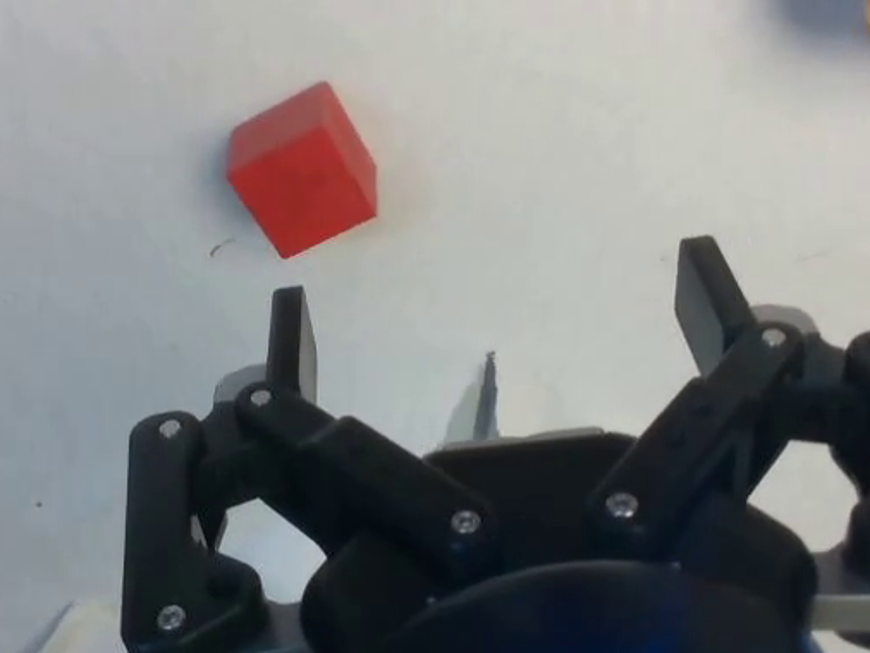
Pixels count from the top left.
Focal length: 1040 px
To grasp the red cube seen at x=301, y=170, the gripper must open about 0.061 m.
